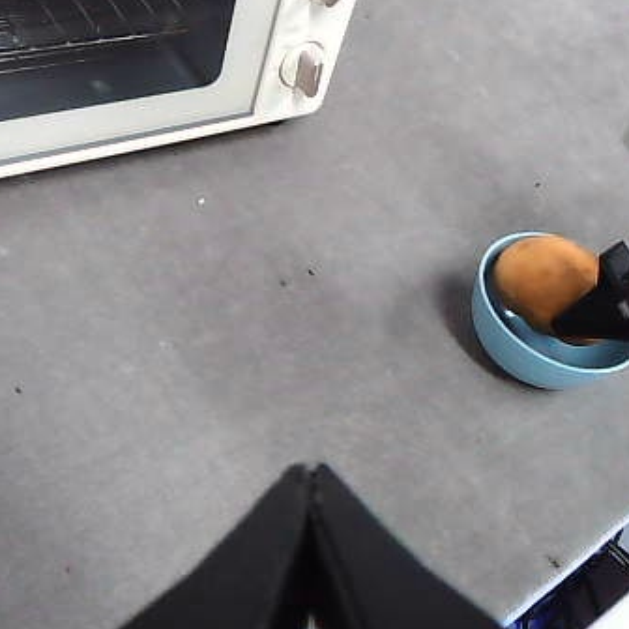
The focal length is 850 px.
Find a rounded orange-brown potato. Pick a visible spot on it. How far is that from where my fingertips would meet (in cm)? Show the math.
Where the fingertips would meet: pixel (314, 525), depth ≈ 12.3 cm
Rounded orange-brown potato: pixel (545, 272), depth ≈ 55.4 cm
Forward = object depth - fingertip depth = 55.4 - 12.3 = 43.1 cm
Right of the fingertips ≈ 15.4 cm
Down from the fingertips ≈ -6.2 cm
Straight-line distance = sqrt(forward^2 + right^2 + down^2) = sqrt(43.1^2 + 15.4^2 + (-6.2)^2) = 46.2 cm
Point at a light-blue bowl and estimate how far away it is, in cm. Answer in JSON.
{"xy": [538, 358], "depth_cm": 55.0}
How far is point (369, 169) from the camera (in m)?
0.678
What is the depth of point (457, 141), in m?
0.728
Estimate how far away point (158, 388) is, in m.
0.511
